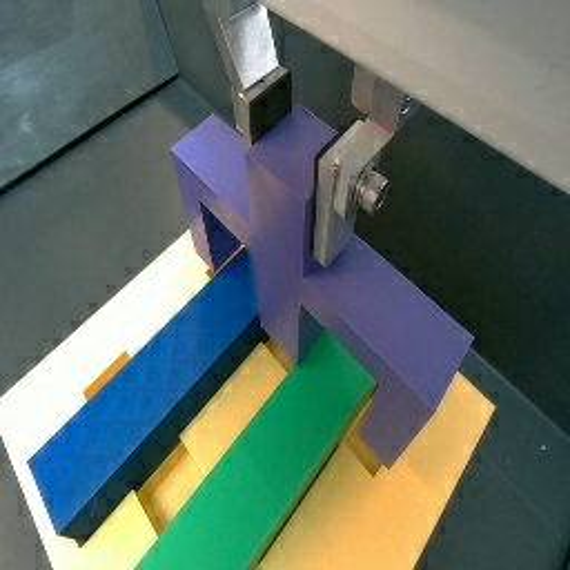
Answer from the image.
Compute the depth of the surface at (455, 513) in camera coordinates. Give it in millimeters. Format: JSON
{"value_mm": 241}
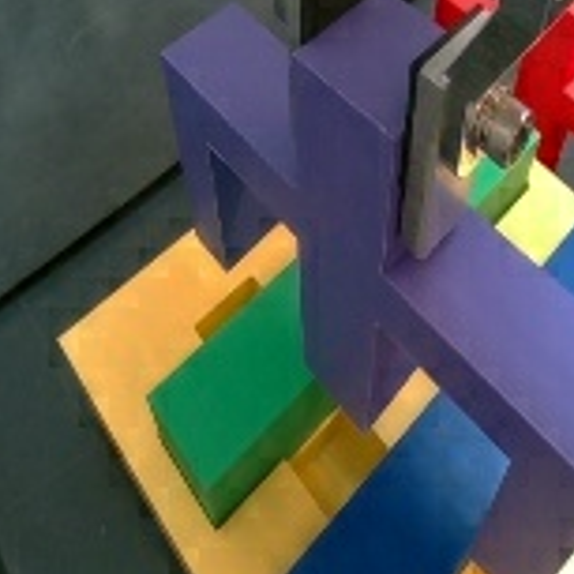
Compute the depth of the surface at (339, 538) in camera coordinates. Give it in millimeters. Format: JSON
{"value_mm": 193}
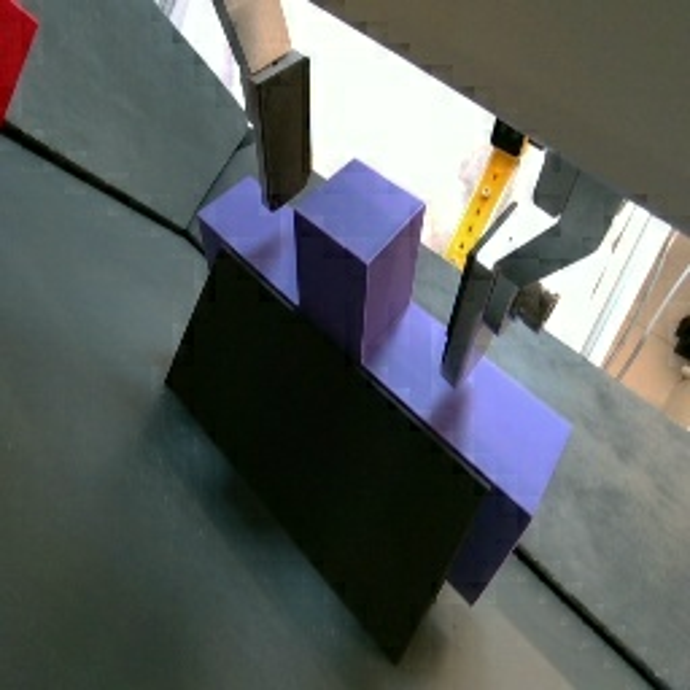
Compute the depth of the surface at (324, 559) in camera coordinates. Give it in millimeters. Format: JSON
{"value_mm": 138}
